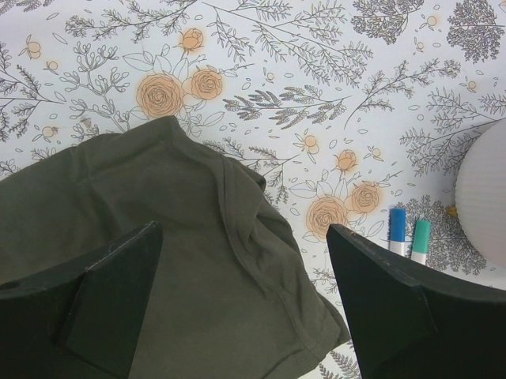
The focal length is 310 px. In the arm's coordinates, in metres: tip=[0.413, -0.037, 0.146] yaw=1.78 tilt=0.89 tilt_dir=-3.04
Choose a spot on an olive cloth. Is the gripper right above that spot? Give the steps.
Olive cloth: pixel (236, 311)
Spot straight below the gripper: (231, 217)
Offset right in the image ≈ 0.006 m
Offset up in the image ≈ -0.078 m
Image right, in the arm's axes = (cos(yaw), sin(yaw)) = (cos(1.78), sin(1.78)) = (-0.208, 0.978)
Image up, in the arm's axes = (-sin(yaw), cos(yaw)) = (-0.978, -0.208)
Move = offset right · image right + offset up · image up = 0.006 · (-0.208, 0.978) + (-0.078) · (-0.978, -0.208) = (0.075, 0.022) m
Target = tip + move = (0.413, -0.037) + (0.075, 0.022) = (0.488, -0.015) m
Length of the move = √(0.075² + 0.022²) = 0.078 m
Lined up (within 0.02 m)? 0.078 ≥ 0.02, so no
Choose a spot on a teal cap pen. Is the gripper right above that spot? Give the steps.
Teal cap pen: pixel (422, 229)
Spot straight below the gripper: (231, 217)
Offset right in the image ≈ 0.181 m
Offset up in the image ≈ -0.016 m
Image right, in the arm's axes = (cos(yaw), sin(yaw)) = (cos(1.78), sin(1.78)) = (-0.208, 0.978)
Image up, in the arm's axes = (-sin(yaw), cos(yaw)) = (-0.978, -0.208)
Move = offset right · image right + offset up · image up = 0.181 · (-0.208, 0.978) + (-0.016) · (-0.978, -0.208) = (-0.022, 0.180) m
Target = tip + move = (0.413, -0.037) + (-0.022, 0.180) = (0.391, 0.143) m
Length of the move = √((-0.022)² + 0.180²) = 0.181 m
Lined up (within 0.02 m)? 0.181 ≥ 0.02, so no
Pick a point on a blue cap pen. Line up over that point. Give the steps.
Blue cap pen: pixel (398, 213)
Spot straight below the gripper: (231, 217)
Offset right in the image ≈ 0.156 m
Offset up in the image ≈ 0.000 m
Image right, in the arm's axes = (cos(yaw), sin(yaw)) = (cos(1.78), sin(1.78)) = (-0.208, 0.978)
Image up, in the arm's axes = (-sin(yaw), cos(yaw)) = (-0.978, -0.208)
Move = offset right · image right + offset up · image up = 0.156 · (-0.208, 0.978) + 0.000 · (-0.978, -0.208) = (-0.032, 0.153) m
Target = tip + move = (0.413, -0.037) + (-0.032, 0.153) = (0.381, 0.116) m
Length of the move = √((-0.032)² + 0.153²) = 0.156 m
Lined up before the move (within 0.02 m)? 0.156 ≥ 0.02, so no
